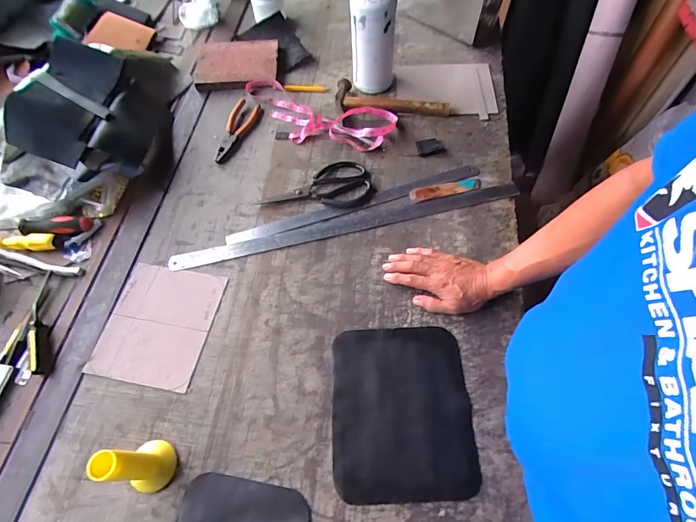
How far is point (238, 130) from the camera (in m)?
0.777
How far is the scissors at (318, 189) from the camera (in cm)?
71.3
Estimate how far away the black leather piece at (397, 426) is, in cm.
53.1
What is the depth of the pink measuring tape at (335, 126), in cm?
78.7
